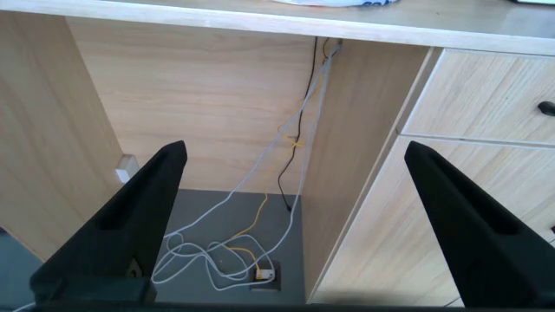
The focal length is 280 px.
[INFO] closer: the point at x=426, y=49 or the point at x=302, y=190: point at x=426, y=49
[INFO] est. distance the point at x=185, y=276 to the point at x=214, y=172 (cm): 41.4
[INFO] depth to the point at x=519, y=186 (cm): 45.5
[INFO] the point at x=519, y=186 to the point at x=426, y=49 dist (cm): 27.7
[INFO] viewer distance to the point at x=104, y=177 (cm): 101.5
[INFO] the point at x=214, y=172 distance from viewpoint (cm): 123.1
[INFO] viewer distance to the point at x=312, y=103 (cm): 95.4
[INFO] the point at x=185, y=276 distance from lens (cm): 107.3
